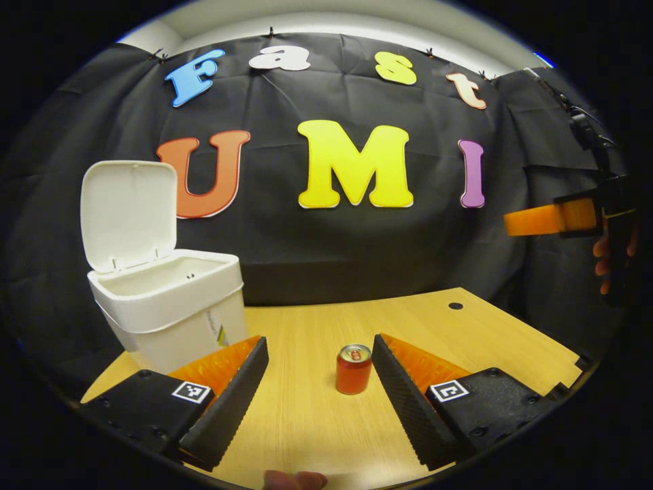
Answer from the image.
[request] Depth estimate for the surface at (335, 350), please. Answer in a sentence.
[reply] The depth at the surface at (335, 350) is 18.2 inches.
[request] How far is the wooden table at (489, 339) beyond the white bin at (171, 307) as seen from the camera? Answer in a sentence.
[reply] How much farther the wooden table at (489, 339) is than the white bin at (171, 307) from the camera: 10.1 inches.
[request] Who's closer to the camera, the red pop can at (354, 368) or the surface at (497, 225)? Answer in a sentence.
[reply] When the red pop can at (354, 368) and the surface at (497, 225) are compared by distance to the camera, the closer is the red pop can at (354, 368).
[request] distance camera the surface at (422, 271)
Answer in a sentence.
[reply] The estimated depth of the surface at (422, 271) from the camera is 27.6 inches.
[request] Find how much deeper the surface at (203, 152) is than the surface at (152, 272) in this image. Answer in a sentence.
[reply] The surface at (203, 152) is farther from the camera than the surface at (152, 272) by 9.3 inches.
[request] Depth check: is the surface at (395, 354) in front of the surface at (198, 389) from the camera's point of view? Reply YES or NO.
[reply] NO
